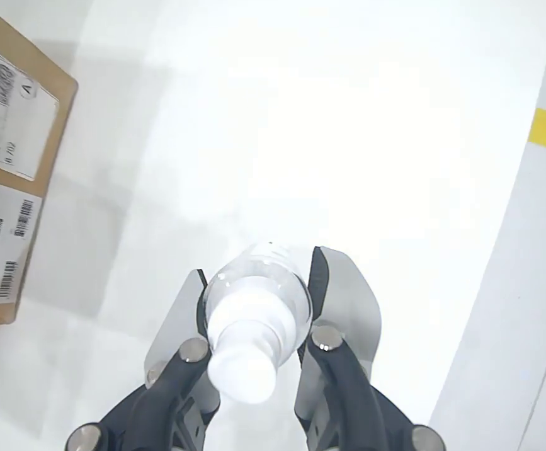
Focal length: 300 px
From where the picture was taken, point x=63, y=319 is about 26.0 cm away.
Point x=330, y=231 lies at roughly 23.8 cm from the camera.
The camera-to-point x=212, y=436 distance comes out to 22.7 cm.
